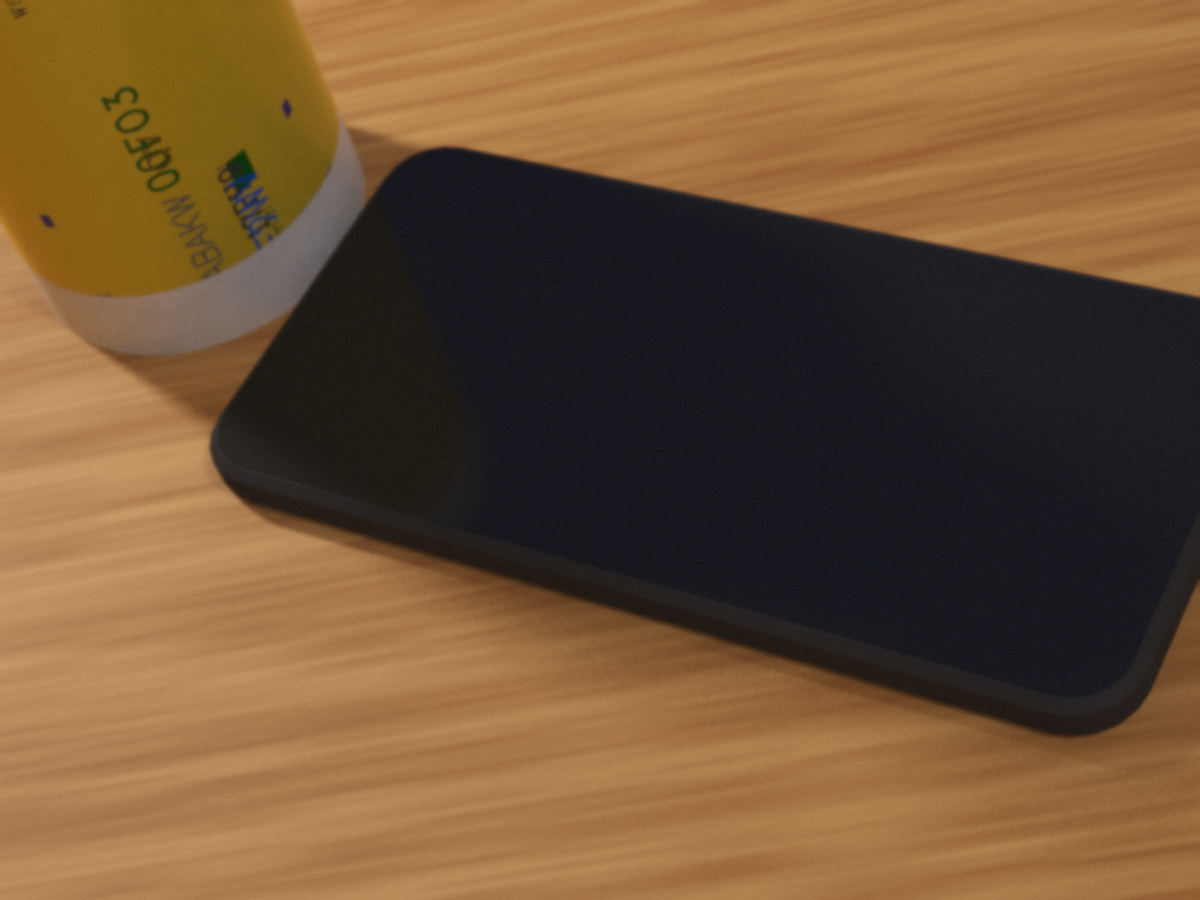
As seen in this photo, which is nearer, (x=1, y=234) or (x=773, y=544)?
(x=773, y=544)

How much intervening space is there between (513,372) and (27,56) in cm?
8.8

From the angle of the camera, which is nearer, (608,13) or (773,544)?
(773,544)

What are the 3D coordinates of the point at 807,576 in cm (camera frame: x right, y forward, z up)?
(2.9, 36.7, -1.8)

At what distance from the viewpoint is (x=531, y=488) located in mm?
389

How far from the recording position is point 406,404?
0.41m

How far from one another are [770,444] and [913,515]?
0.03 metres

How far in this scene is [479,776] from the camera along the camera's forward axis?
0.37 meters

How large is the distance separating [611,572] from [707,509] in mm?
17

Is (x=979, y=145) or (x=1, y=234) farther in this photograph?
(x=1, y=234)

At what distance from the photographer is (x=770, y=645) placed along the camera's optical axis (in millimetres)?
367

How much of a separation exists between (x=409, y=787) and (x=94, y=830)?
48mm

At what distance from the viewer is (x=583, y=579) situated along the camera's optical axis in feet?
1.24

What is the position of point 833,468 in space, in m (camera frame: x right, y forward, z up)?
(0.034, 0.378, -0.003)

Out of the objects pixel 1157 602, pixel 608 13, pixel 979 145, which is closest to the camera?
pixel 1157 602

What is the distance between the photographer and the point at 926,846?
34.5cm

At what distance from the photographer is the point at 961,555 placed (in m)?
0.36

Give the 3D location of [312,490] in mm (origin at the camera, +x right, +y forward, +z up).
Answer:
(-45, 400, -6)

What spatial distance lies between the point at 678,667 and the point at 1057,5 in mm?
143

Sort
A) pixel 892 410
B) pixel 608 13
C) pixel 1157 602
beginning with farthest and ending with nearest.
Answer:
pixel 608 13 → pixel 892 410 → pixel 1157 602

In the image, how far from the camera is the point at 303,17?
486 mm

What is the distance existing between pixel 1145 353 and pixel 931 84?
0.256 feet

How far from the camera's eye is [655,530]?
379mm
